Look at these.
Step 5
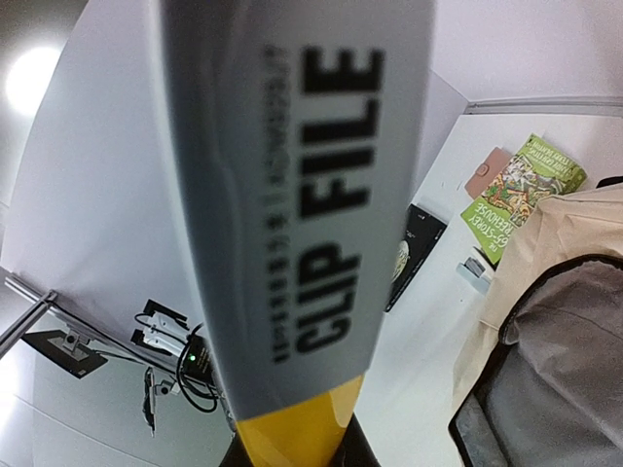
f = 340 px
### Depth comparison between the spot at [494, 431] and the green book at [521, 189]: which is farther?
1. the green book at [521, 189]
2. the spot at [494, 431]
1.

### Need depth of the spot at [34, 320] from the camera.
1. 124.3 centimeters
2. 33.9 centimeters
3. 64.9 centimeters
3.

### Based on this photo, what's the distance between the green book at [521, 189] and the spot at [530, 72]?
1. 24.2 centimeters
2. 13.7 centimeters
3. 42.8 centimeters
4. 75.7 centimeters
1.

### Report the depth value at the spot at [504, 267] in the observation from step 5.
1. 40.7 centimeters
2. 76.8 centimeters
1.

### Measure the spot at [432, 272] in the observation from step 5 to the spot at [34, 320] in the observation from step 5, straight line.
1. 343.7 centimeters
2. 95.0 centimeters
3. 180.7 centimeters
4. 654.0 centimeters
2.

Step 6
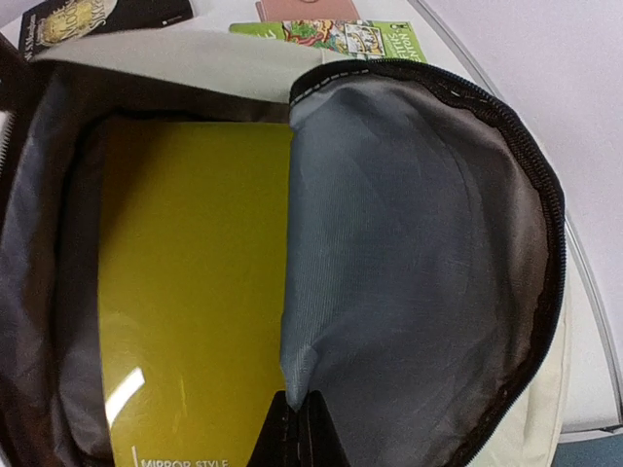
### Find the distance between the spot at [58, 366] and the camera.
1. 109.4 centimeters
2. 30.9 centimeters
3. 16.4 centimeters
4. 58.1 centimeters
3.

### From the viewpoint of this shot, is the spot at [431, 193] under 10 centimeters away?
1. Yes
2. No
2.

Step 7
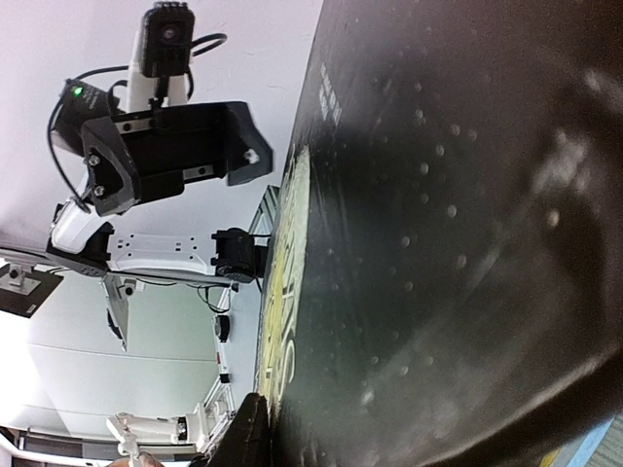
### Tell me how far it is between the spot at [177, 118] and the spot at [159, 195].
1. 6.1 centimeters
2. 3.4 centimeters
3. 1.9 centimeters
1.

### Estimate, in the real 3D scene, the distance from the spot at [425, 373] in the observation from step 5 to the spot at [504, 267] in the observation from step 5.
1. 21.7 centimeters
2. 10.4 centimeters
1.

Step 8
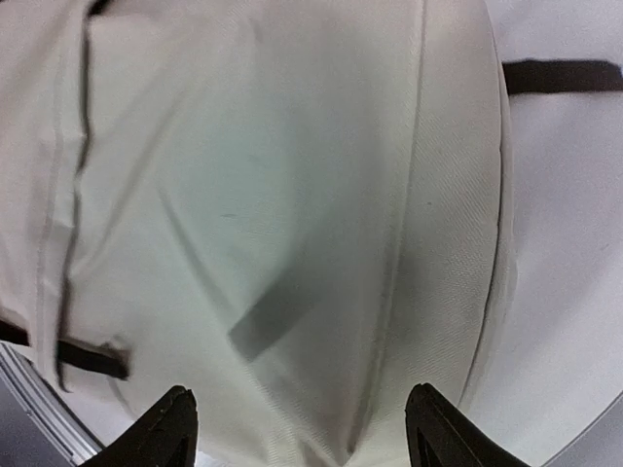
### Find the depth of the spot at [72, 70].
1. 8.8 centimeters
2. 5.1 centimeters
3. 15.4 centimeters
3.

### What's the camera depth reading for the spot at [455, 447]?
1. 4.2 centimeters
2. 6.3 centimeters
2.

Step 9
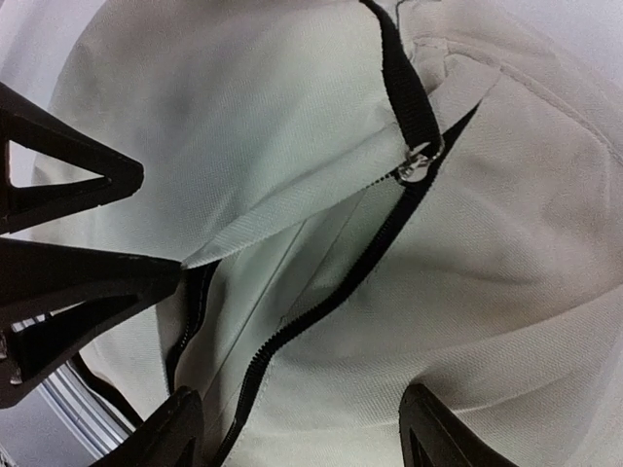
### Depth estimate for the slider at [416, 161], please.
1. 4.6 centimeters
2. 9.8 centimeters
2.

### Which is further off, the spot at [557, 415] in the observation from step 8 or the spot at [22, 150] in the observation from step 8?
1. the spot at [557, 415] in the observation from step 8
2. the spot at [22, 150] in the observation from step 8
1.

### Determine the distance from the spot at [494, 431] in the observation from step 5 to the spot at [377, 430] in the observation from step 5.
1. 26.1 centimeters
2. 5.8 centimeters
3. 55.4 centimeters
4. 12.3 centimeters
1.

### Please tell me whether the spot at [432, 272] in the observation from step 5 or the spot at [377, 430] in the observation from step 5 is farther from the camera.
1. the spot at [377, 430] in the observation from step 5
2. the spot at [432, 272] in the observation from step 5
2.

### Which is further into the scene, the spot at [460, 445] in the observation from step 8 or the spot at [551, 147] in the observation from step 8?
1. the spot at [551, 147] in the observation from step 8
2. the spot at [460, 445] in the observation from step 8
1.

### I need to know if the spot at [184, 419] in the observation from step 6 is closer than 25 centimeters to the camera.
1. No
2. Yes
2.

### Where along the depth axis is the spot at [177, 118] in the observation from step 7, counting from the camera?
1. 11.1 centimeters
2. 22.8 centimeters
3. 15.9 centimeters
2.

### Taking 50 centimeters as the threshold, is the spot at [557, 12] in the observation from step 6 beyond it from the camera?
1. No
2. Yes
1.

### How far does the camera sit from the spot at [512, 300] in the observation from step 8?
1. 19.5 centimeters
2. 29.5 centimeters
1.

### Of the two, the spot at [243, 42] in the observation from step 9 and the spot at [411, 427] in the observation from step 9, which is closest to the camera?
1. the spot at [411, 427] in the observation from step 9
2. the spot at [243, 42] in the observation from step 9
1.

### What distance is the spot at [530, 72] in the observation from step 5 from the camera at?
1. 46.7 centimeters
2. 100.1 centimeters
1.

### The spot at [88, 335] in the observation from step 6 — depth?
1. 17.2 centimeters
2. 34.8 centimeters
1.

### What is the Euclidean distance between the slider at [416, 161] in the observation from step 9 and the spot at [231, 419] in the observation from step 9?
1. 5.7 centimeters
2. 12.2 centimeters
2.

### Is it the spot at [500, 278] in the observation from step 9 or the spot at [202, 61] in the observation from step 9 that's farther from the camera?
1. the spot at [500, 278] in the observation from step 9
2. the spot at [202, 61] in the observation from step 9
2.

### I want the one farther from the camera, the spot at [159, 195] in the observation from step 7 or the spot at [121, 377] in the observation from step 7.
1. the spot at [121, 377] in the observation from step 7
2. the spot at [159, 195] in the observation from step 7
1.

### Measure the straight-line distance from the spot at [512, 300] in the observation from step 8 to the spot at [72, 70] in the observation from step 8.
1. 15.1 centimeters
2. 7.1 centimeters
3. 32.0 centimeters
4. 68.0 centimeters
3.

